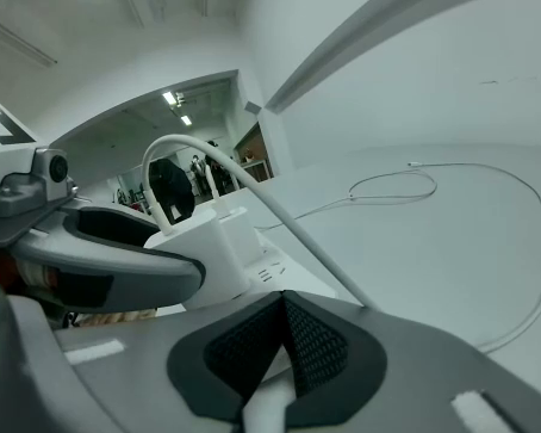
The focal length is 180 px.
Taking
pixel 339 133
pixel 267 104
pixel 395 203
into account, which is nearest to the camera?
pixel 395 203

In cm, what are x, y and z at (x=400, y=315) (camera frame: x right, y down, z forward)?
(9.4, 7.5, 10.4)

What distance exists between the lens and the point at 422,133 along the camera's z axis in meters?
0.672

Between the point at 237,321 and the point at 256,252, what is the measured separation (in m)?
0.110

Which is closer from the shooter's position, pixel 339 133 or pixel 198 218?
pixel 198 218

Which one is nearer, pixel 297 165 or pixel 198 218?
pixel 198 218

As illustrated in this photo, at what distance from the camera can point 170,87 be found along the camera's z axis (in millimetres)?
2028

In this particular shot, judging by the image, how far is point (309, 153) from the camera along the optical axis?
1.967 metres

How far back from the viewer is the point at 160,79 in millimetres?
1869

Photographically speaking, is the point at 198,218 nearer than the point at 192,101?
Yes

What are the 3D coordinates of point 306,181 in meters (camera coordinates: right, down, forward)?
(0.119, -0.114, 0.571)

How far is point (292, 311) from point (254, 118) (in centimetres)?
371.9

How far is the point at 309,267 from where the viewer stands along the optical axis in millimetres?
195

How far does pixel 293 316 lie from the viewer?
91mm

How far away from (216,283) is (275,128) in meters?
2.637

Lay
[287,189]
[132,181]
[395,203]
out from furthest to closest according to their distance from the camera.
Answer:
1. [132,181]
2. [287,189]
3. [395,203]

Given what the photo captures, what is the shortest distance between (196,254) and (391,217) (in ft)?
0.805

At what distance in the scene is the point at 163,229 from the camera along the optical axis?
0.109m

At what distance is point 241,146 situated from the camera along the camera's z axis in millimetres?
4736

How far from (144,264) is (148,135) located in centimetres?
586.0

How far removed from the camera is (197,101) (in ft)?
14.433

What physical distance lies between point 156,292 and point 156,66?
10.153ft

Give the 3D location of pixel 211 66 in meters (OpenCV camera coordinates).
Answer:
(-0.877, -2.084, 1.999)
